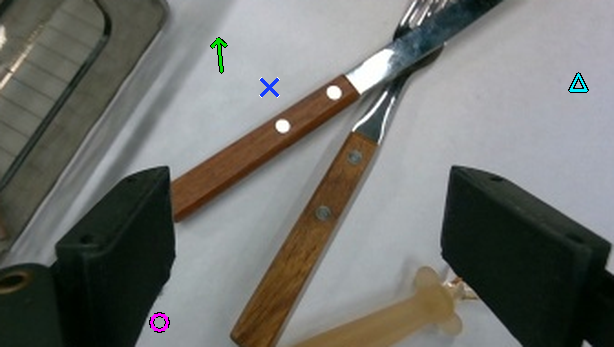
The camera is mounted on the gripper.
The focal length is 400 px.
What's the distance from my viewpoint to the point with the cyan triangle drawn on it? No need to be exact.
Approx. 8 inches

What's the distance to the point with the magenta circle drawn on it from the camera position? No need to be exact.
Approx. 6 inches

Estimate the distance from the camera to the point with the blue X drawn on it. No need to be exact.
Approx. 7 inches

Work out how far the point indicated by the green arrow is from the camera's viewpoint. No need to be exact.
Approx. 7 inches

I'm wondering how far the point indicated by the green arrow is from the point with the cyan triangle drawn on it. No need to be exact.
Approx. 7 inches

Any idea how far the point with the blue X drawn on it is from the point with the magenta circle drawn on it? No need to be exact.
Approx. 4 inches

